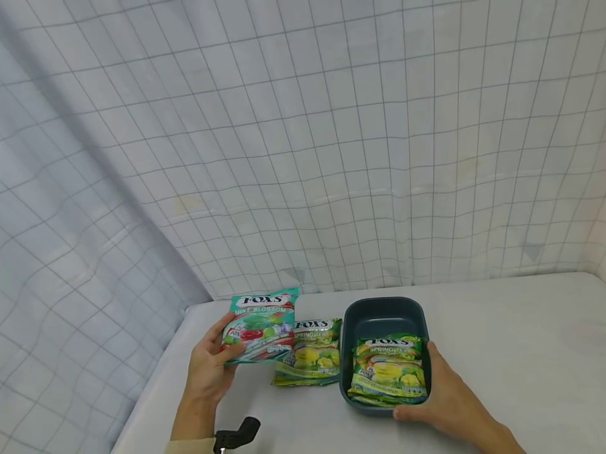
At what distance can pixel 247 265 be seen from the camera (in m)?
0.77

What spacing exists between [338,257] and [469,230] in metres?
0.30

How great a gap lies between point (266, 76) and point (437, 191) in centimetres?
37.7

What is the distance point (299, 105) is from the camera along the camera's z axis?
0.52 m

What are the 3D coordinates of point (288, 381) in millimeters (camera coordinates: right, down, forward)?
(-27, 332, 596)

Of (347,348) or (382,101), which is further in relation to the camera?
(347,348)

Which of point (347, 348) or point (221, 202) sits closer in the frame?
point (347, 348)

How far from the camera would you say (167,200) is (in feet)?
2.20

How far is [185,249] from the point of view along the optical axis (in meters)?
0.74

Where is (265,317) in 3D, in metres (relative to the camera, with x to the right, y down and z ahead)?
(-0.065, 0.185, 0.569)

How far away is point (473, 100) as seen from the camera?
47.3 centimetres

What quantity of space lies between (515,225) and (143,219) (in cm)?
82.9

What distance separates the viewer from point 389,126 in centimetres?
51.1

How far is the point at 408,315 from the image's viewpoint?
61.4cm

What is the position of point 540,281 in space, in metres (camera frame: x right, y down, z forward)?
(0.562, 0.144, 0.643)

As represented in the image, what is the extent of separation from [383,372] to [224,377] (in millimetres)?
267

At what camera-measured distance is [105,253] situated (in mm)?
656

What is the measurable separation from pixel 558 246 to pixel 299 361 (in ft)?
2.11

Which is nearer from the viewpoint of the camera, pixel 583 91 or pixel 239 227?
pixel 583 91

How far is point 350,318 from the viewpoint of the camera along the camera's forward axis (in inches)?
24.61

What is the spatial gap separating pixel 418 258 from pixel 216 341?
0.46 m
